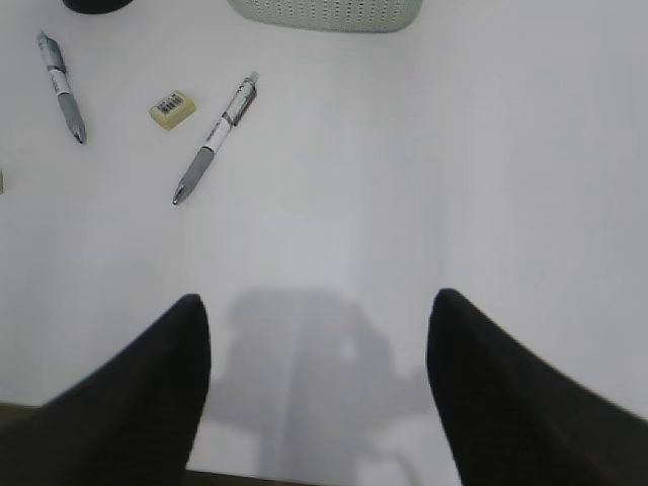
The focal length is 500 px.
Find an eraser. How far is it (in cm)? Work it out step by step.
Pixel: (173, 107)
Edges: (156, 122), (189, 97)
Size in pixels = sqrt((189 - 156)^2 + (122 - 97)^2) = 41 px
Physical size: about 3.5 cm
Depth = focal length * physical size / size in pixels = 500 * 3.5 / 41 = 42.7 cm
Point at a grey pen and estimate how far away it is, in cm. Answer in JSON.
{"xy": [215, 137], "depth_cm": 40.4}
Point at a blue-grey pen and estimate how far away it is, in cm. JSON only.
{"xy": [61, 85], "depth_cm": 42.8}
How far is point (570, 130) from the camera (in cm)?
42.0
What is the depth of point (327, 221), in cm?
37.6
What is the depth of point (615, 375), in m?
0.324
